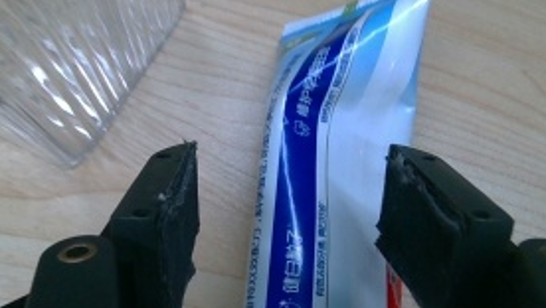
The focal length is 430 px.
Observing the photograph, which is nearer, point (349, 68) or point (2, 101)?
point (2, 101)

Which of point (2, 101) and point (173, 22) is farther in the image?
point (173, 22)

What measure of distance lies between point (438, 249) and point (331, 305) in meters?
0.032

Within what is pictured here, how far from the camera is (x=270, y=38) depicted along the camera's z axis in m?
0.165

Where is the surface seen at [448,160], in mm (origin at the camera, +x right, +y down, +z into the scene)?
(61, 3, 153)

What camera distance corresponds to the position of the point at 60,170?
13.9 centimetres

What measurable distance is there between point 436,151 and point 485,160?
0.018 meters

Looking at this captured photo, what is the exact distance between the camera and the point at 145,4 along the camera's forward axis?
13.1 cm

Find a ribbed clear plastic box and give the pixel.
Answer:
(36, 24)

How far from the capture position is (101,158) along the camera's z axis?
142 millimetres

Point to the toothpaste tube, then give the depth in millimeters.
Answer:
(323, 224), 107 millimeters

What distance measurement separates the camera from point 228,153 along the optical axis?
0.481 feet

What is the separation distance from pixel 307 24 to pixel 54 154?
0.326 feet

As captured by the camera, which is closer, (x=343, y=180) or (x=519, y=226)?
(x=343, y=180)

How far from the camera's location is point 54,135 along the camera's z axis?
118mm

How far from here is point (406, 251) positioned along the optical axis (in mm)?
89

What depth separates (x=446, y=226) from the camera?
0.250ft

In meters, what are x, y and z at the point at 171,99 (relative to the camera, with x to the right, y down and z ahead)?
(-0.036, -0.019, 0.152)

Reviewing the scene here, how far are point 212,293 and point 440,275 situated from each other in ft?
0.244
